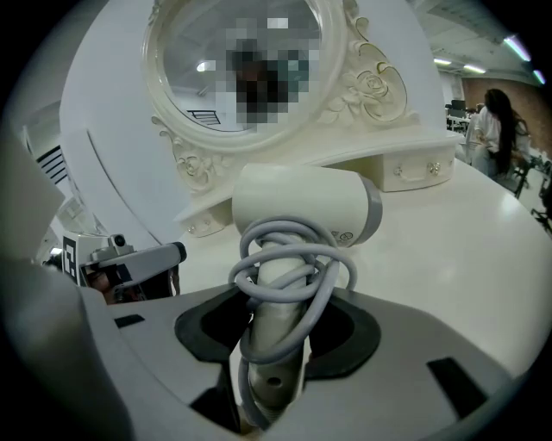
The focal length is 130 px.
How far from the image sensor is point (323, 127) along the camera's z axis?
241mm

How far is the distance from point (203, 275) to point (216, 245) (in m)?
0.085

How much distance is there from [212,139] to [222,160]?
0.065 meters

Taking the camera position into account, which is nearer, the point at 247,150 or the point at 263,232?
the point at 263,232

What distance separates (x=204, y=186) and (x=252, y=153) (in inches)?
8.15

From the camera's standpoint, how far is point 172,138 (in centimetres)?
30.0

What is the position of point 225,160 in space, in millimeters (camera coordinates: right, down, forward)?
(-145, -166, 333)

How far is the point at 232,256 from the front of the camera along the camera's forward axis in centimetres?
24.9

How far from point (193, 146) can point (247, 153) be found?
0.568ft

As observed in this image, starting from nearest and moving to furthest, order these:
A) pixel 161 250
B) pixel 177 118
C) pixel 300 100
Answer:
pixel 161 250
pixel 300 100
pixel 177 118

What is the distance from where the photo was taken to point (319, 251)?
8.0cm

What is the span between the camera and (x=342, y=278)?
0.138m

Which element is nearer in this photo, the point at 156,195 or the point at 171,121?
the point at 171,121

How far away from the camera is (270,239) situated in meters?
0.087

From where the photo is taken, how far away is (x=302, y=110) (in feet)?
0.723

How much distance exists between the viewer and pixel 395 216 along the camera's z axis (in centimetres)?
15.5

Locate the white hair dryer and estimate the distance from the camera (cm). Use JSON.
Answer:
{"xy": [303, 207], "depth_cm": 9.3}

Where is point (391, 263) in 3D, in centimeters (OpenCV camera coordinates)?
(13.1, 5.0, 11.7)
